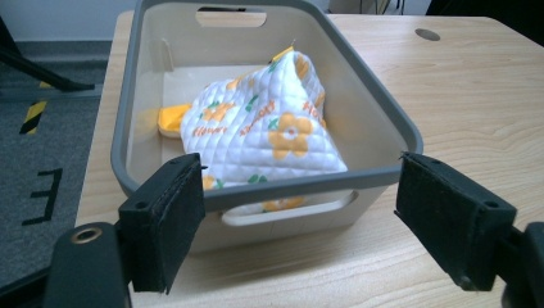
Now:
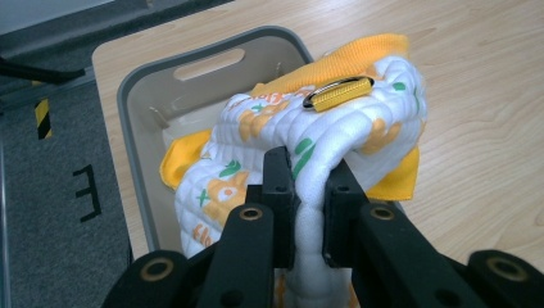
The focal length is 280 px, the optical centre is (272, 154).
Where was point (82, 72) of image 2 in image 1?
[92, 87]
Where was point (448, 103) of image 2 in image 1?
[448, 113]
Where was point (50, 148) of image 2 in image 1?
[27, 144]
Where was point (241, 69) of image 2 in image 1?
[259, 35]
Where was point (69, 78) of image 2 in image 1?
[77, 89]
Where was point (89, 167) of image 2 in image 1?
[59, 170]
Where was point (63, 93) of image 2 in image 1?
[65, 100]
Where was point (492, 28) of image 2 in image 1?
[483, 75]
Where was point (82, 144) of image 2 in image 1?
[62, 147]
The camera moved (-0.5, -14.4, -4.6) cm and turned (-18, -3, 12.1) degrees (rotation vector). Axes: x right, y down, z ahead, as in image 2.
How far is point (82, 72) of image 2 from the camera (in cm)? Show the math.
Match in image 1: (92, 87)
Lens distortion: small
With the camera's turn undone = (92, 87) rotated by (18, 3, -12.1) degrees = (73, 32)
Disparity in y = 32 - 72 = -40 px
Pixels from centre = 32 - 154 = -122 px
Depth = (focal length · move down - pixels from centre · move ahead) / disparity = (280 · (-14.4) - (-122) · (-4.6)) / (-40) = (-4032 - 561.2) / (-40) = -4593.2 / (-40) = 114.8 cm
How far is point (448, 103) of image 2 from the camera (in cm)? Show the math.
Match in image 1: (448, 113)
Lens distortion: small
With the camera's turn undone = (448, 113) rotated by (18, 3, -12.1) degrees = (469, -34)
Disparity in y = -34 - 103 = -137 px
Pixels from centre = -34 - 154 = -188 px
Depth = (focal length · move down - pixels from centre · move ahead) / disparity = (280 · (-14.4) - (-188) · (-4.6)) / (-137) = (-4032 - 864.8) / (-137) = -4896.8 / (-137) = 35.7 cm
